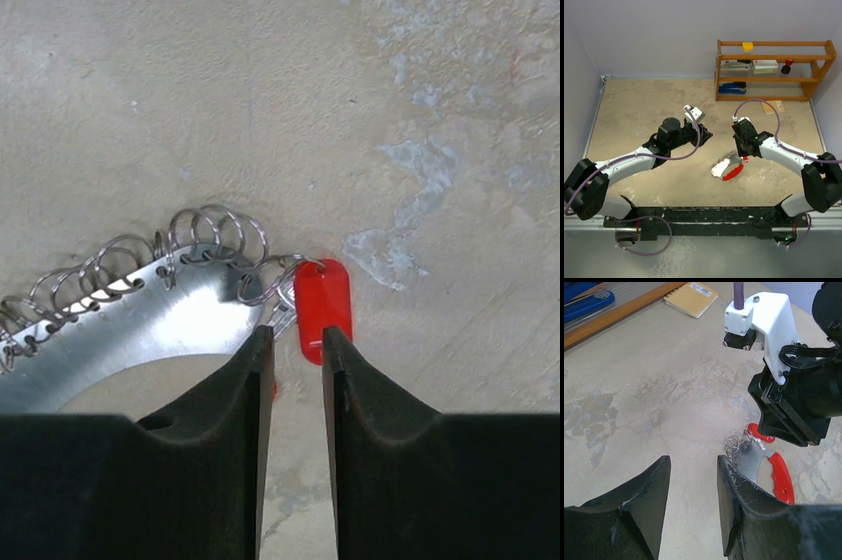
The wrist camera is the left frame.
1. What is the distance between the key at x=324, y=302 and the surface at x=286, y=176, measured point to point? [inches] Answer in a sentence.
I get 2.0 in.
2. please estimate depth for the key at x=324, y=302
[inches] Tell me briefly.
7.1 in, roughly.
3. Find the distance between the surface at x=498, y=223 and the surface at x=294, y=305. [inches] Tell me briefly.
Approximately 3.5 in.
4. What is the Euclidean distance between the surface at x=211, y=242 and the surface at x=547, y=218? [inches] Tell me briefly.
Somewhere around 5.3 in.
